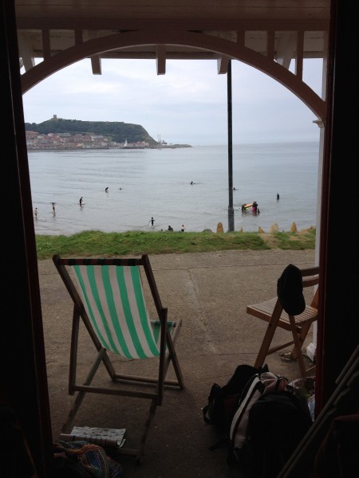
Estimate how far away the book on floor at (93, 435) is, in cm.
244.3
